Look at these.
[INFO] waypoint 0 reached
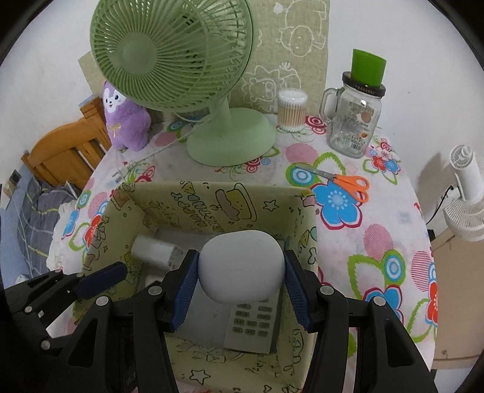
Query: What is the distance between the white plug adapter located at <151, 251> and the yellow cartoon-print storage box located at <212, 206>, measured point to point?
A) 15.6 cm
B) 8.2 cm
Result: B
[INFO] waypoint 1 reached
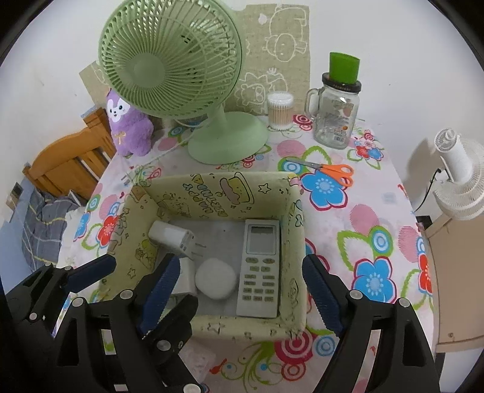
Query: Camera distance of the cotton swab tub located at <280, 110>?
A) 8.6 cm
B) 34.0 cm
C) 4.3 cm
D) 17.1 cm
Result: B
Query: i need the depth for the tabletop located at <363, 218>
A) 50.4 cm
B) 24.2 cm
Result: B
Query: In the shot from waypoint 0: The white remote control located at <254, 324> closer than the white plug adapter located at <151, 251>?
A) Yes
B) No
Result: A
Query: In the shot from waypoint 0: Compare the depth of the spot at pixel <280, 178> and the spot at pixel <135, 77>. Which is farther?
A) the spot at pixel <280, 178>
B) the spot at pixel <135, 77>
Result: A
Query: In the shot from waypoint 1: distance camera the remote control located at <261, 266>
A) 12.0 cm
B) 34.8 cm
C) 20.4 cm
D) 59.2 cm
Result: C
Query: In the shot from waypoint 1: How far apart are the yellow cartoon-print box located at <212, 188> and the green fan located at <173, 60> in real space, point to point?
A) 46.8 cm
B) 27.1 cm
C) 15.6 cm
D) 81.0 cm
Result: C
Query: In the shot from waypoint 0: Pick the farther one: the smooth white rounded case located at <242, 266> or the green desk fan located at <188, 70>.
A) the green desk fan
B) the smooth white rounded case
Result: A
